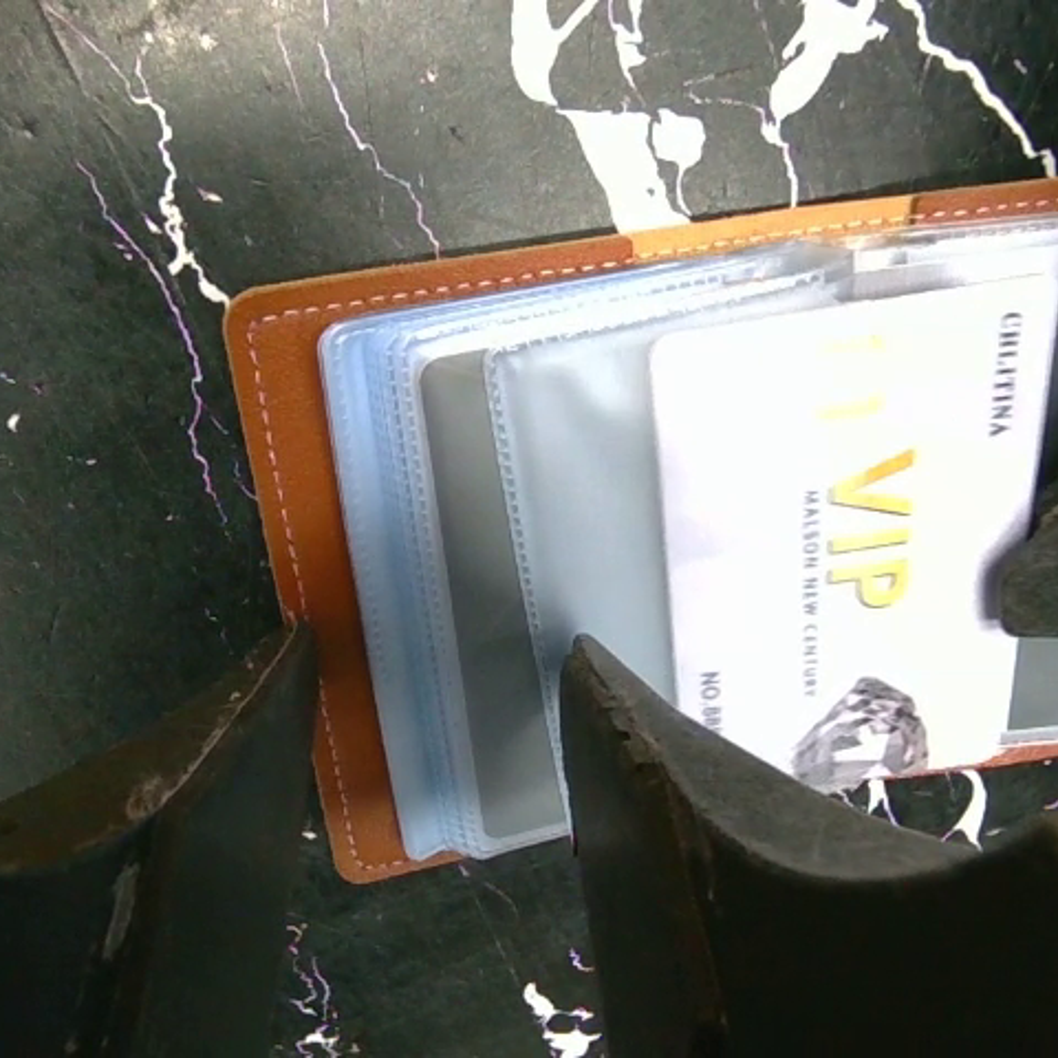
Input: How much jaw opening does the white card require? Reply in plain English.
Output: 0.056 m or so.
Input: From the white card located at (849, 413), how far is the card holder located at (278, 320)? Reply in plain English.
Output: Best guess: 0.082 m.
